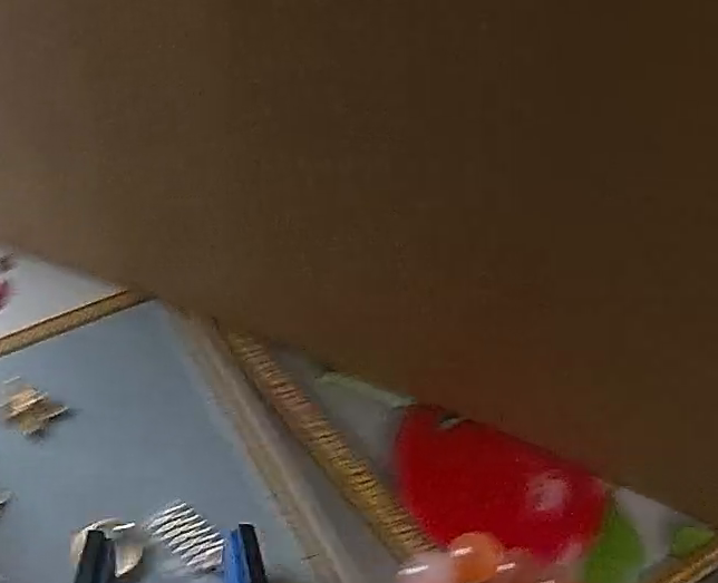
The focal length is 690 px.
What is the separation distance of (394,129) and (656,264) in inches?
2.19

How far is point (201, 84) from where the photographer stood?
132 millimetres

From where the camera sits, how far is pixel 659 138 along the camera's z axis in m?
0.107

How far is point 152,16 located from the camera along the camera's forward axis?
12.3 cm

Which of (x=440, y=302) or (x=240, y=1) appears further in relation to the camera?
(x=440, y=302)

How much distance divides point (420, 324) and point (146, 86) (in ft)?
0.265

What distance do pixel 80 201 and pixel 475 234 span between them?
0.103 meters

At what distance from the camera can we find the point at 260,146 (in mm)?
139

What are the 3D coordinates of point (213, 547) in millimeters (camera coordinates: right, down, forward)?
(-31, 58, 145)

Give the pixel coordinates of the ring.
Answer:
[123,547]

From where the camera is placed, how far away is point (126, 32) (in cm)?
12.8

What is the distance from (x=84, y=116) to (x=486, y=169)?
9.1cm

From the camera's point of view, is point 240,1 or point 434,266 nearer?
point 240,1

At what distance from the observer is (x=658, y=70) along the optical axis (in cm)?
9.9

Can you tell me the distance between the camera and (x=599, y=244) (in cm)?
12.6

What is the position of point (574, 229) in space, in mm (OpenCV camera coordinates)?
(41, -13, 127)

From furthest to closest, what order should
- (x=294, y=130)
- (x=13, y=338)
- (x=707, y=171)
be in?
(x=13, y=338) → (x=294, y=130) → (x=707, y=171)

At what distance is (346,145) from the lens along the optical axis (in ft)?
0.433
